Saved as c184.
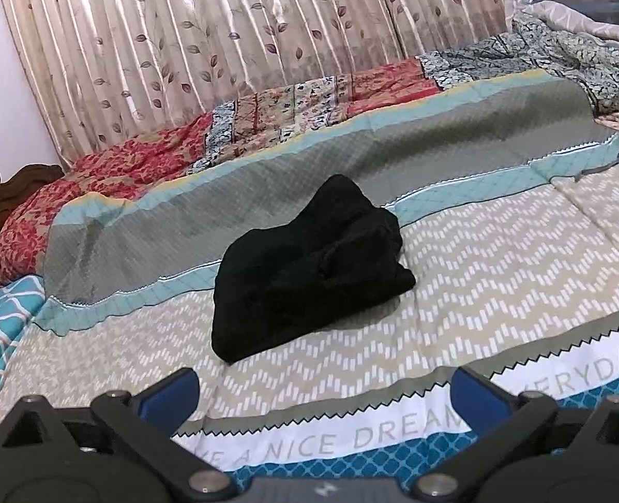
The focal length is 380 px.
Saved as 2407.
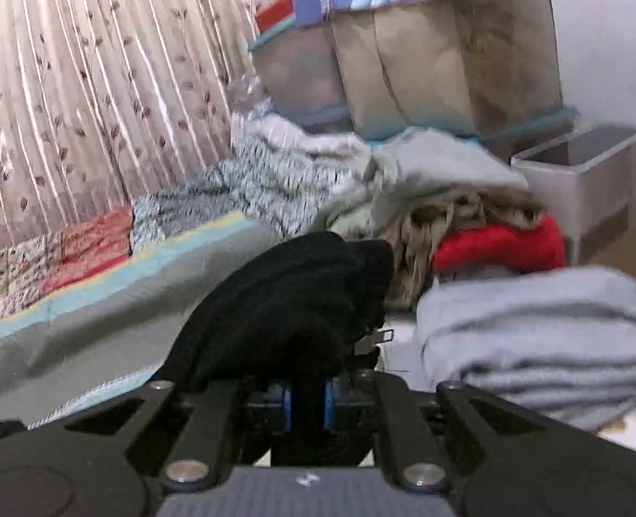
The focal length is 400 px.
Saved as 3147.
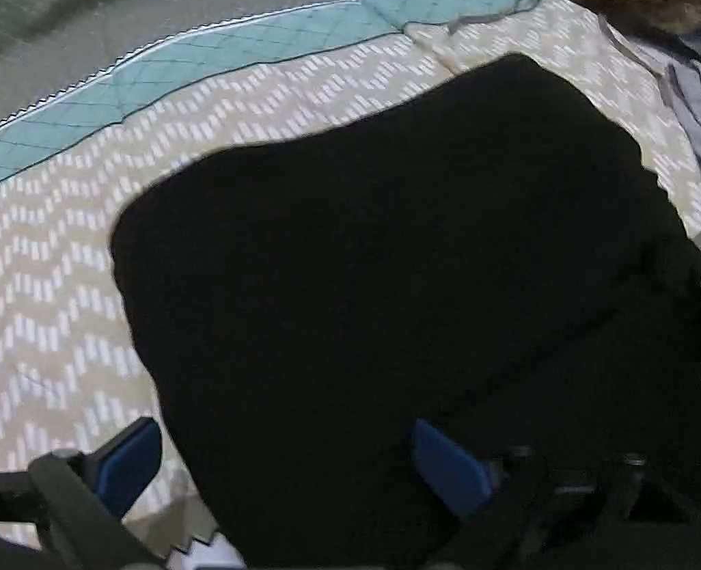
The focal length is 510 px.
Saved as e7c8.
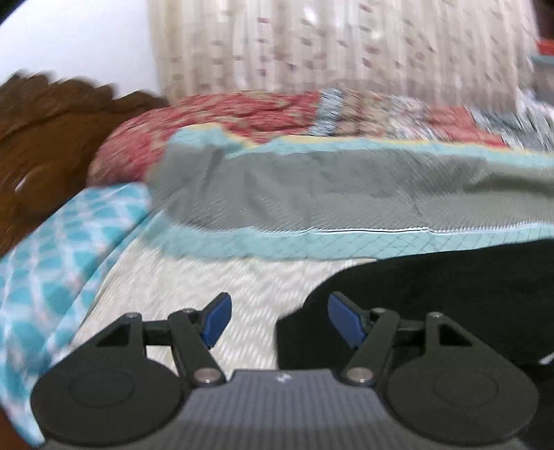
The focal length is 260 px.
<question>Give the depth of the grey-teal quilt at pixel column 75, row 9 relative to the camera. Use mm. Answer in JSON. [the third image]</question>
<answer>{"estimate_mm": 413}</answer>
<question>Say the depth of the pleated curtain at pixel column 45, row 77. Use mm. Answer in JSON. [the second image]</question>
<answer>{"estimate_mm": 1062}</answer>
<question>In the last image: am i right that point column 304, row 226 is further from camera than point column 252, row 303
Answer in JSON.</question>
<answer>{"estimate": true}</answer>
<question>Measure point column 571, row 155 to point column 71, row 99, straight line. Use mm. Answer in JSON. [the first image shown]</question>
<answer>{"estimate_mm": 1715}</answer>
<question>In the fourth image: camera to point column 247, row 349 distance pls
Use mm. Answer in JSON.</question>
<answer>{"estimate_mm": 288}</answer>
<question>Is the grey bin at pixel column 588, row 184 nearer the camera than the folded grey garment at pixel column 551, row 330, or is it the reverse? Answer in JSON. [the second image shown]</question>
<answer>{"estimate": "folded grey garment"}</answer>
